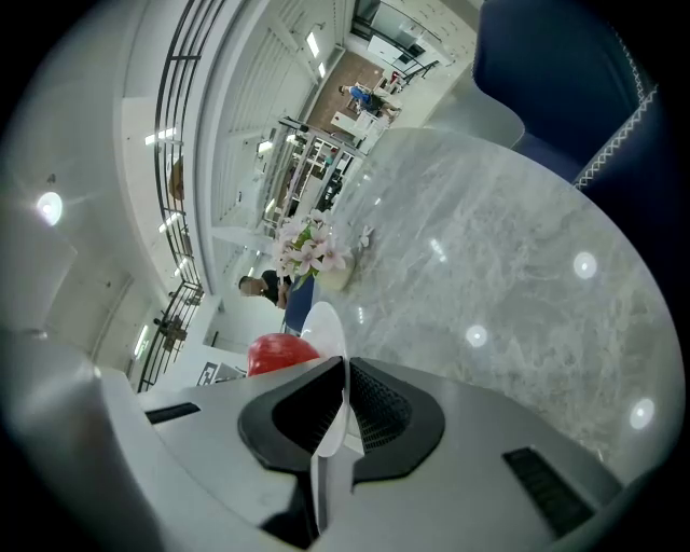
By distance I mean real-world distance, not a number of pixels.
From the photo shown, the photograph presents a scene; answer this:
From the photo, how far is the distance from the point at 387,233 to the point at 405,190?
3.68 inches

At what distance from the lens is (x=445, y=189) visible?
0.644ft

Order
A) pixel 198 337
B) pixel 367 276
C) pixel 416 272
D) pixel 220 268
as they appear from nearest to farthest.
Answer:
pixel 416 272 → pixel 367 276 → pixel 198 337 → pixel 220 268

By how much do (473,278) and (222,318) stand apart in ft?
18.79

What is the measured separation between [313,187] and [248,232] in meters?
1.41

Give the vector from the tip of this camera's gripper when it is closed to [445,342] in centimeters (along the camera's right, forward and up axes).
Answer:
(11.1, 4.2, -1.4)

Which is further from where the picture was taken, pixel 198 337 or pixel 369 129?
pixel 369 129

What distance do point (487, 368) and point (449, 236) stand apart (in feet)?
0.49

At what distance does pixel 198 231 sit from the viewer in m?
2.28

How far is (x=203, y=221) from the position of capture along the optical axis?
217.7 centimetres

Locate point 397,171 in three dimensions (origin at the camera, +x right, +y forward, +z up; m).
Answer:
(0.118, 0.333, 0.247)

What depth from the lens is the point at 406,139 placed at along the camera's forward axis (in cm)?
32.8

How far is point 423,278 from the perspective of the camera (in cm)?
20.1

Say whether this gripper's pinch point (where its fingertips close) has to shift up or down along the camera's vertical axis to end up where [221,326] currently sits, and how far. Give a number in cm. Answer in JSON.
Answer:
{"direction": "down", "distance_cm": 137.1}

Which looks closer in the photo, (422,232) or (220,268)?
(422,232)

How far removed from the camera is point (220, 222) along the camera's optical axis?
2.54 m

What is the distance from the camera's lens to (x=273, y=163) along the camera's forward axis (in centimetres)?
199.3

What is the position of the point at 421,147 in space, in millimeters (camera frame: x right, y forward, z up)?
(155, 269, 273)

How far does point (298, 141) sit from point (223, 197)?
6.346ft

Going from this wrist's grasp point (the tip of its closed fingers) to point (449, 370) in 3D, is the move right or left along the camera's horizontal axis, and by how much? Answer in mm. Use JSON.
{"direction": "right", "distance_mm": 109}

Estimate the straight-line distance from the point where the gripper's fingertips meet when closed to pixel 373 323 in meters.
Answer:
0.17

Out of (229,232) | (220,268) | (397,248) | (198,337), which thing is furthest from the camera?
(220,268)

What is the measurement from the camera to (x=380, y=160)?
45.3cm

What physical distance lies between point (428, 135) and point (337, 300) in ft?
1.46

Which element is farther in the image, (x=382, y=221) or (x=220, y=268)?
(x=220, y=268)

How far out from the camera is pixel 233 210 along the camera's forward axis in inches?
127.53

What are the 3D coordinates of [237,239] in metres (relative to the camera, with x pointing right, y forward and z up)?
(-1.950, 2.575, 0.682)
